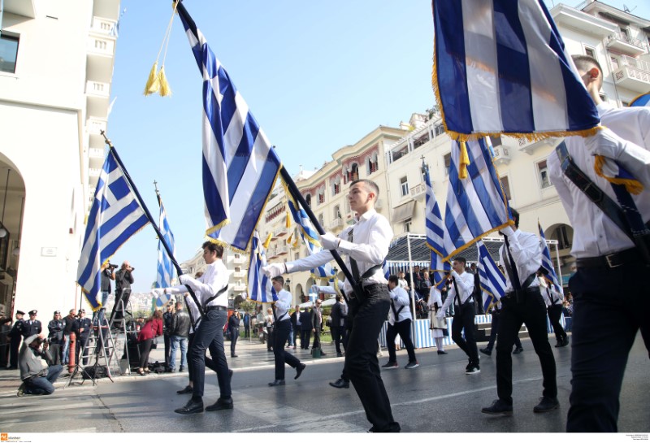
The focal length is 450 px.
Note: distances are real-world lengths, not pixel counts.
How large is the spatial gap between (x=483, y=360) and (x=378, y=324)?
22.4ft

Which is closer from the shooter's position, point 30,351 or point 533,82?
point 533,82

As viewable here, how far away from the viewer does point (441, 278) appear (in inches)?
460

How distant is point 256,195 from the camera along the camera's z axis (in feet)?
15.7

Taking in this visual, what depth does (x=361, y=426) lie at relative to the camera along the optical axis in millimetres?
4059

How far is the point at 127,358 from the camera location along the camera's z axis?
1114 centimetres

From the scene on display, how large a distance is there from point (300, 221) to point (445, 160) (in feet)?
89.4

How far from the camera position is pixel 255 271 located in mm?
9312

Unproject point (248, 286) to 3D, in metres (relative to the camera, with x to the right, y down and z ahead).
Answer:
(-1.57, 1.33, 9.20)

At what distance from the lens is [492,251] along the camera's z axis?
21016 millimetres

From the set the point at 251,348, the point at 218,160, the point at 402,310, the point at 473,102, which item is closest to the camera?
the point at 473,102

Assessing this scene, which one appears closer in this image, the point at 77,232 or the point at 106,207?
the point at 106,207

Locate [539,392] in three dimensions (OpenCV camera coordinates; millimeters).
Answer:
(2484, 1972, 5195)

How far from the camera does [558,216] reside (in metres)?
24.5

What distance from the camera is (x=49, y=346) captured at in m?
11.6

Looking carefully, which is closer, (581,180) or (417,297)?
(581,180)

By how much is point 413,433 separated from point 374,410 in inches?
12.0

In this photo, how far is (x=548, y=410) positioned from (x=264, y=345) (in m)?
22.1

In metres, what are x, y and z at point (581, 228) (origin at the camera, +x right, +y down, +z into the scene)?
(1.38, 0.04, 2.42)

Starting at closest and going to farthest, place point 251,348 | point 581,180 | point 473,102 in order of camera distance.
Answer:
point 581,180 < point 473,102 < point 251,348

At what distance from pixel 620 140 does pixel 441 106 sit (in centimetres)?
104

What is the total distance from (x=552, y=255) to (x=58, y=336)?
24.0 m

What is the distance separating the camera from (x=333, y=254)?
151 inches
